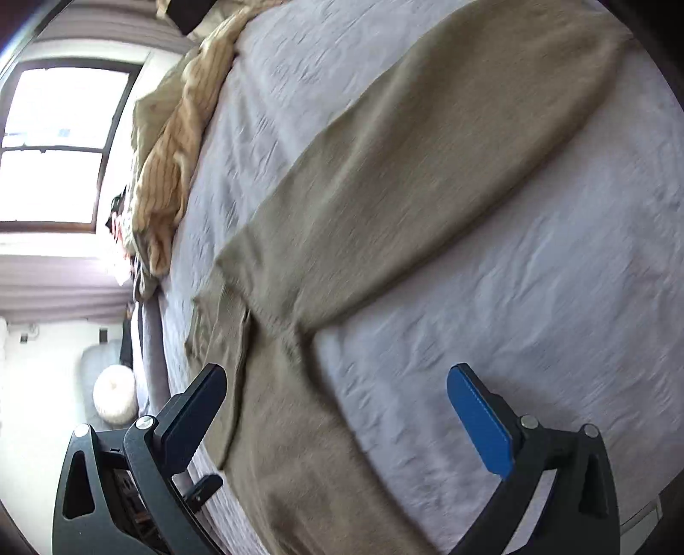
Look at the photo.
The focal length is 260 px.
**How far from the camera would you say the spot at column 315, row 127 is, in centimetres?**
17.9cm, roughly.

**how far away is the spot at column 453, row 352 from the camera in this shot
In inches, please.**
4.6in or so.

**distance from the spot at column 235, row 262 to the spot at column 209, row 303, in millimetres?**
98mm or so.

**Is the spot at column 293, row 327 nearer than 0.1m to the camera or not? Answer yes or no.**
No.

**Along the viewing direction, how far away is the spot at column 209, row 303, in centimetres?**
Looks like 34.0cm.

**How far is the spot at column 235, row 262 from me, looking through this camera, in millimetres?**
Its depth is about 283mm.

